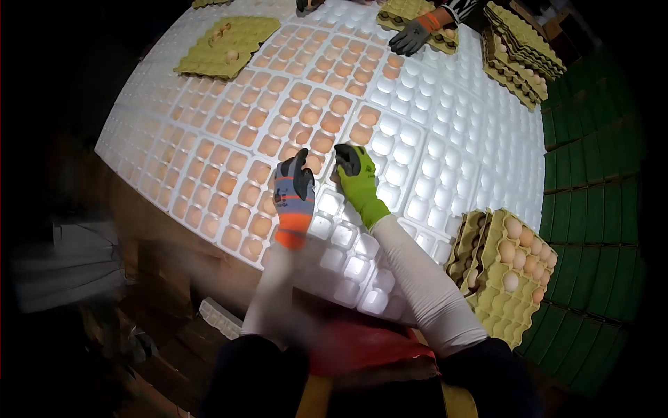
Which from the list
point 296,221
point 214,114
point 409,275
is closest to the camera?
point 409,275

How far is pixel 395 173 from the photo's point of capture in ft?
1.61

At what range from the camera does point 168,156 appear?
1.556 feet

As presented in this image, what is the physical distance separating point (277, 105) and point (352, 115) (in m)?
0.19

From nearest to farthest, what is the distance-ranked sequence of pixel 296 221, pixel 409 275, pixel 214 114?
pixel 409 275 → pixel 296 221 → pixel 214 114

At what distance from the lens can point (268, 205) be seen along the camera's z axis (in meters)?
0.50

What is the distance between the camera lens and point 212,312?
903mm

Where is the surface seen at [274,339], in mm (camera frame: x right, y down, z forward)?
(-92, 217, 298)

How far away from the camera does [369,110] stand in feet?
1.73

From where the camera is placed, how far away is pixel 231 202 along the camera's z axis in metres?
0.47

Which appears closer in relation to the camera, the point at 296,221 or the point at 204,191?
the point at 296,221

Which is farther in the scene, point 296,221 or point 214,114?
point 214,114

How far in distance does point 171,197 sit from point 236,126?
0.27 m

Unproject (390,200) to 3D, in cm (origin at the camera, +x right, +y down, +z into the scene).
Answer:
(14.1, -1.9, 48.3)

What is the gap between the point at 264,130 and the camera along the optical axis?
1.594 feet

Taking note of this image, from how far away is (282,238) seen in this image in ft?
1.26

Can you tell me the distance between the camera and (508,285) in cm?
29.5

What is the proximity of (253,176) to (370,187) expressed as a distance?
0.979 feet

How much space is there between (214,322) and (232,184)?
33.08 inches

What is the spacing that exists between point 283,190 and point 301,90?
33.2 cm

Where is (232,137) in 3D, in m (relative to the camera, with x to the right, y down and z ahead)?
(-0.257, -0.190, 0.500)

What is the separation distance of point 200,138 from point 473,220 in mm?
719

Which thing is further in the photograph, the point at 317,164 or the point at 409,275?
the point at 317,164
